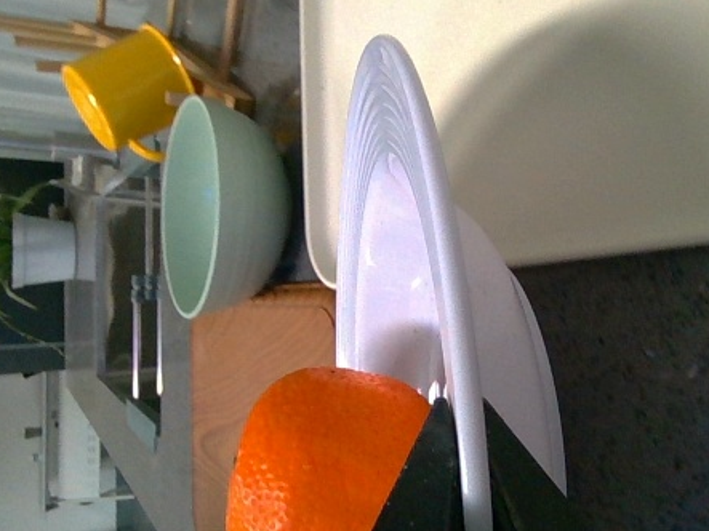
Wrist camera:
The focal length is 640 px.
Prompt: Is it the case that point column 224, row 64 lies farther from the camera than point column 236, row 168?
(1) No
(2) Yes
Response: 2

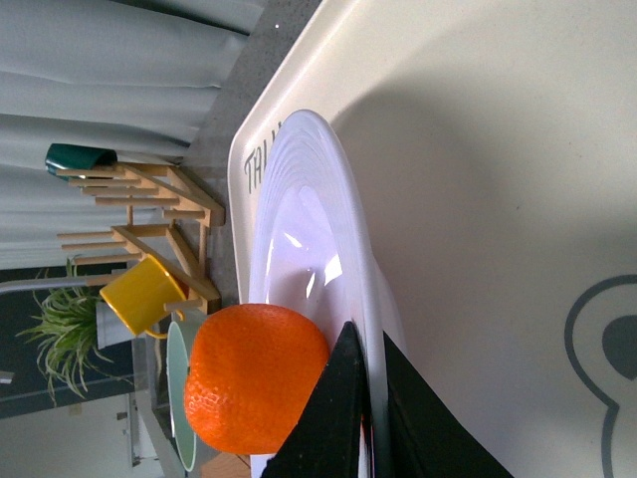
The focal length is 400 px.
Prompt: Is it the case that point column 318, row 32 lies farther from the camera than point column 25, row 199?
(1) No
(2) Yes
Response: 1

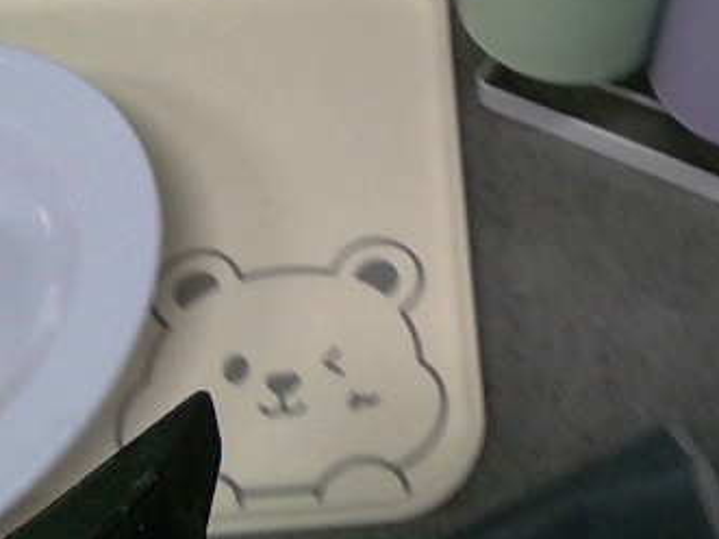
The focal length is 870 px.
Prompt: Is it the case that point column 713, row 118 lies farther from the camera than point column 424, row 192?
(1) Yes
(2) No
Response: 2

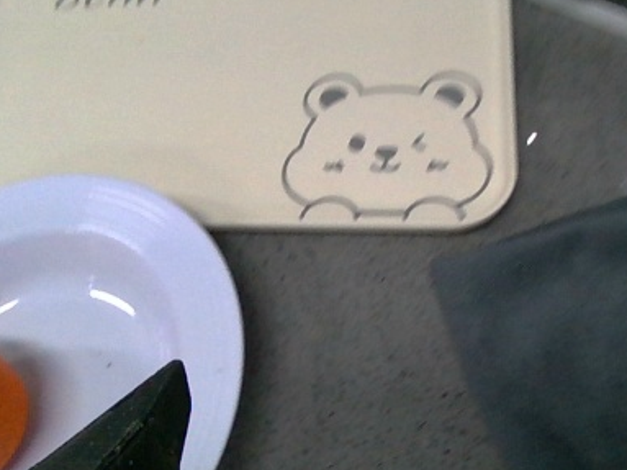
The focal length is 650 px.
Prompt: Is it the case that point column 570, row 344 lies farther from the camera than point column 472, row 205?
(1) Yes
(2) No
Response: 2

